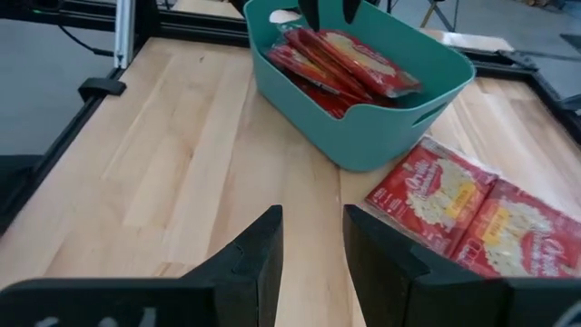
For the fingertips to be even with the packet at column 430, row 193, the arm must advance 216mm.
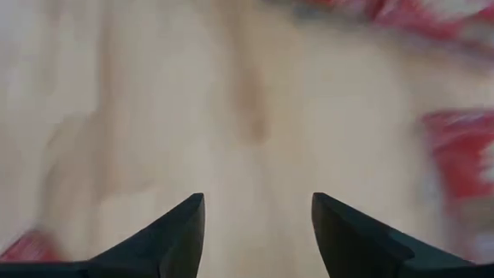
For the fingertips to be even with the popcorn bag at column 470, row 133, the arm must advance 79mm.
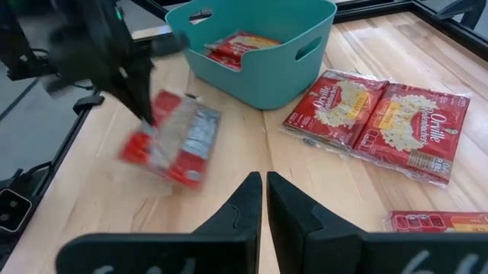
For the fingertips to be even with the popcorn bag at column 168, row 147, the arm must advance 199mm.
